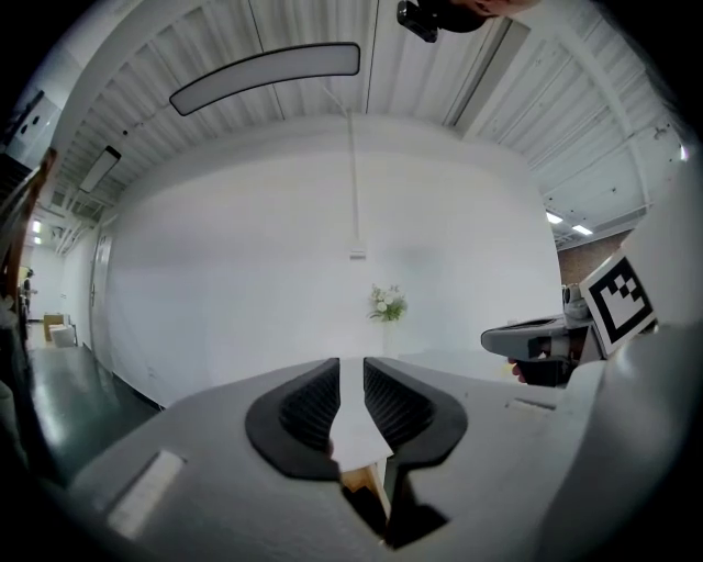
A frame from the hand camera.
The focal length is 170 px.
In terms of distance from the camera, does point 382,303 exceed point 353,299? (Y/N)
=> N
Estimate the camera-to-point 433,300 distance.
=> 33.5 inches
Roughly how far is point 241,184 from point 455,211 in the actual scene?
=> 56.5 inches
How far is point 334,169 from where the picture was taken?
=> 36.9 inches
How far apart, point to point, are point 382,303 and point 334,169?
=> 34.7 inches
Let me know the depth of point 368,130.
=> 39.4 inches
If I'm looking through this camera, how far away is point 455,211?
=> 36.4 inches
